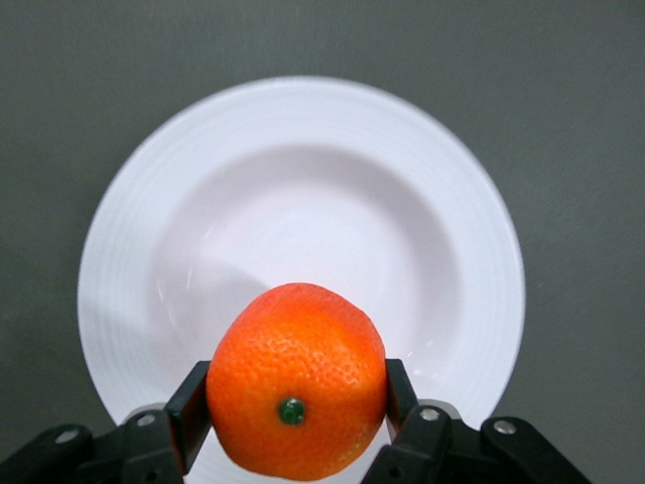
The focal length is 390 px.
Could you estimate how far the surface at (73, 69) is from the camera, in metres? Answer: 0.215 m
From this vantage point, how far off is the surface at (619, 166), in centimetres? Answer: 22.8 cm
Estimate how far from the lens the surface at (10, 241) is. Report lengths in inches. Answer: 8.6 in
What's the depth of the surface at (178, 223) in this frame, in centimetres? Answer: 19.5 cm
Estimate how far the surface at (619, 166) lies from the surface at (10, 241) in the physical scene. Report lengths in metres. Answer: 0.353 m
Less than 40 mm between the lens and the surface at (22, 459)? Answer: no
